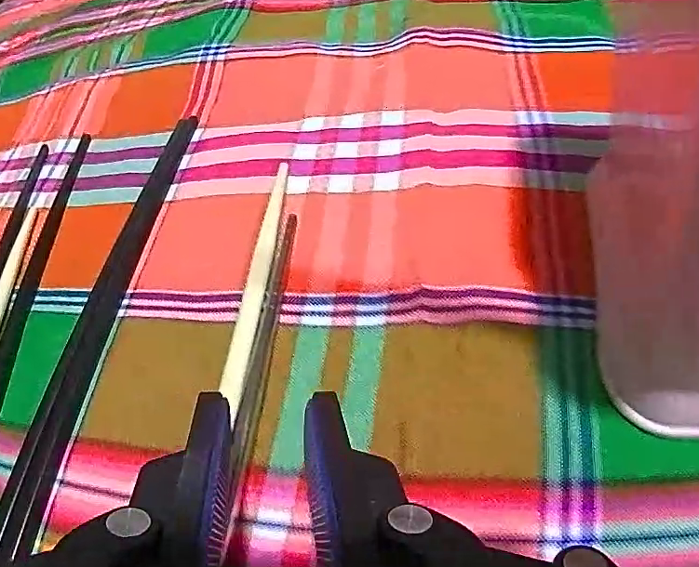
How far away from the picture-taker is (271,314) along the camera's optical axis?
0.163 m

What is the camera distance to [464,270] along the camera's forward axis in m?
0.162

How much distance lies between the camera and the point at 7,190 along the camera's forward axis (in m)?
0.226

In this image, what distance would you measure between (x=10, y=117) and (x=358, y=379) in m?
0.251

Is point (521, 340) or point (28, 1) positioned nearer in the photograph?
point (521, 340)

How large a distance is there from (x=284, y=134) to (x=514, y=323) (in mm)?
115

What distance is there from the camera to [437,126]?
0.202 m

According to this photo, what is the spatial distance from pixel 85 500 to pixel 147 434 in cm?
2.6

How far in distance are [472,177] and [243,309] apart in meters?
0.085

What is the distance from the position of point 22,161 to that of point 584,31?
0.271 metres

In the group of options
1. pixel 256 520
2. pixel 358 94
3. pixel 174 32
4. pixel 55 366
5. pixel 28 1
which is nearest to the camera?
pixel 256 520

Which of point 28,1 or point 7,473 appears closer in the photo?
point 7,473

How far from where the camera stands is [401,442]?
135mm

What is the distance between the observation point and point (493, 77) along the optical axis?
0.707ft

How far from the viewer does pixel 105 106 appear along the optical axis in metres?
0.249

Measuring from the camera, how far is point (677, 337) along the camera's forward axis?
106 millimetres

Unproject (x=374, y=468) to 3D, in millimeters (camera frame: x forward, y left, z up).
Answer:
(95, -5, -31)

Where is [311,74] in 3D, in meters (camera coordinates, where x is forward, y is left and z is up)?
(0.234, 0.015, 0.089)

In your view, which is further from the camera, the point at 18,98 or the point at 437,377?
the point at 18,98

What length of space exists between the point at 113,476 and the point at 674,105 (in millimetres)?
155

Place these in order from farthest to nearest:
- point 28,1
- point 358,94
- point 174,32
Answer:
point 28,1
point 174,32
point 358,94

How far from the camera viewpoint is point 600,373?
136 millimetres

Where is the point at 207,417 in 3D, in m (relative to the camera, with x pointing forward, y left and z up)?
(0.106, 0.027, -0.026)
